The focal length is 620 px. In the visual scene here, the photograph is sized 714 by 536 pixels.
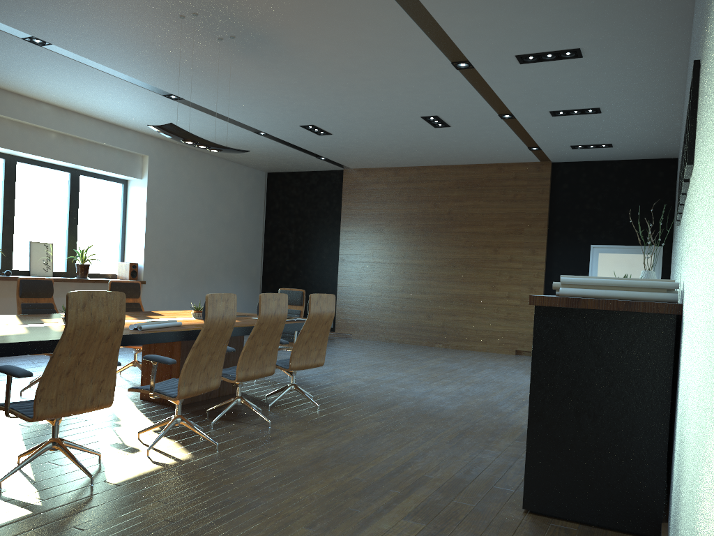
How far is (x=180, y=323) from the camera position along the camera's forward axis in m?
5.24

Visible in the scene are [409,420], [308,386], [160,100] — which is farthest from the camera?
[160,100]

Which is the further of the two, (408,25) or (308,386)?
(308,386)

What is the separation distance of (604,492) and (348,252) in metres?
10.6

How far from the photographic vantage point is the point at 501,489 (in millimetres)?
3886

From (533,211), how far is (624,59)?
5447 mm

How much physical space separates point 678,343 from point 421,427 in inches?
100

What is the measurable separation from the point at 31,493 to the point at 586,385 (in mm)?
3088

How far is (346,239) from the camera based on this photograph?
1357 centimetres

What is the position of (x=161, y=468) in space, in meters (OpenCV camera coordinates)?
(-1.25, 1.10, 3.94)

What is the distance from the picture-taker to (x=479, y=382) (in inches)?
323

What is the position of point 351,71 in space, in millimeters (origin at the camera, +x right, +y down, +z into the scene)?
(-70, -2643, 7261)

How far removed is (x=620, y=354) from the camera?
10.7ft

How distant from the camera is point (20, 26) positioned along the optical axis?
644 cm

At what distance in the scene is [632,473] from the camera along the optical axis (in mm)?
3249

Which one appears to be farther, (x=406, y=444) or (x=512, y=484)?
(x=406, y=444)

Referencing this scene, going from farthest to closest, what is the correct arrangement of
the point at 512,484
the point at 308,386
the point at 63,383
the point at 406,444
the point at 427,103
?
the point at 427,103
the point at 308,386
the point at 406,444
the point at 512,484
the point at 63,383

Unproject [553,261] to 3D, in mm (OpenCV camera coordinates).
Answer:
(3738, -667, 11720)

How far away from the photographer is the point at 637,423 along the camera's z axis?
3.24 m

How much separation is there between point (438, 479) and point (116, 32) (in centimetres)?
554

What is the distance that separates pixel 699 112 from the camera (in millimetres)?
2683

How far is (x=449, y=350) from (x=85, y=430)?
832 cm

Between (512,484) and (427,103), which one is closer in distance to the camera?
(512,484)
